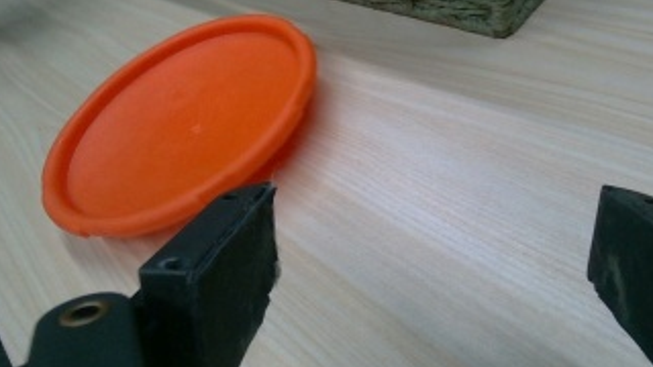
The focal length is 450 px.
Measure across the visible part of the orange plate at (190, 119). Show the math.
Real size: about 14.3 cm
Opposite edges: (50, 213), (308, 41)
Size in the image = sqrt((308 - 50)^2 + (213 - 41)^2) = 310 px
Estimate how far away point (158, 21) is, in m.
0.34
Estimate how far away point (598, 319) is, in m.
0.13
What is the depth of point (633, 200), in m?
0.09
